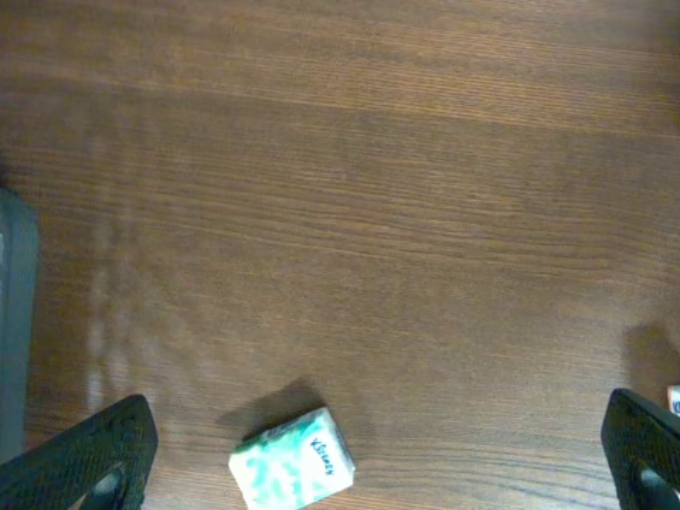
1. Can you measure pixel (502,92) to pixel (184,217)?
Options: 20.7 in | 44.0 in | 4.6 in | 9.8 in
9.8 in
2. Can you measure pixel (429,378) to pixel (646,126)?
Options: 9.3 in | 16.0 in | 5.4 in | 3.2 in
9.3 in
3. Can you measure pixel (203,70) to pixel (422,397)?
Options: 20.6 in | 37.3 in | 11.4 in
11.4 in
4. Estimate how far from the lens pixel (422,397) is.
Options: 13.0 in | 20.0 in
13.0 in
5. Tell me the distance between the camera and pixel (502,92).
Options: 23.9 in | 12.5 in
12.5 in
